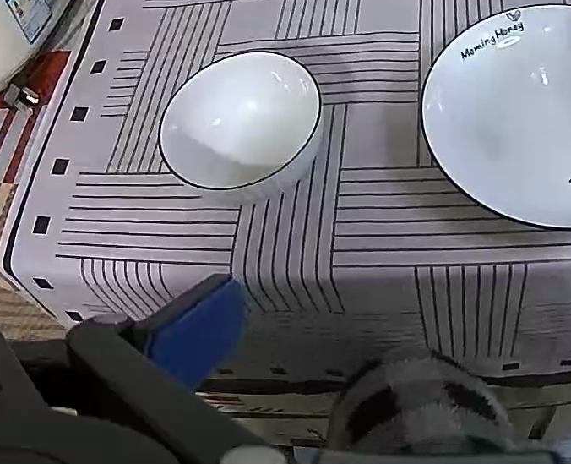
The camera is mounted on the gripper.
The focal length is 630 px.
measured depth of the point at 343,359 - 55 cm
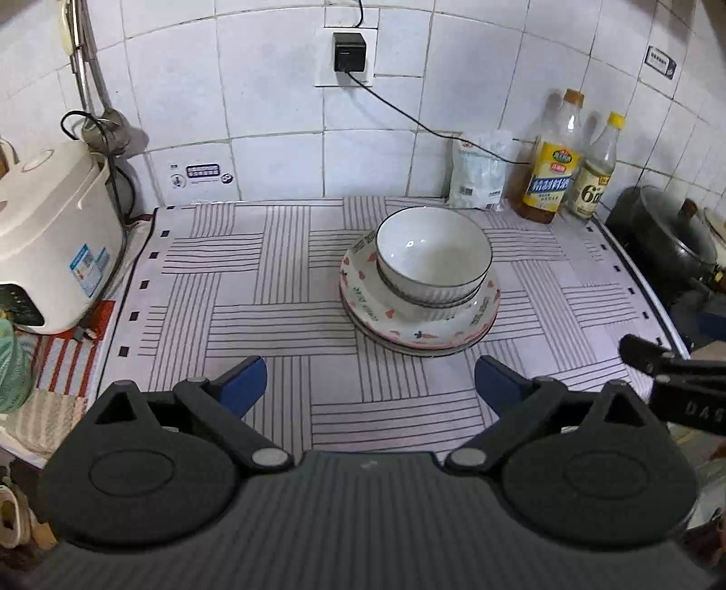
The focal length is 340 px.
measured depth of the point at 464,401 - 35 cm
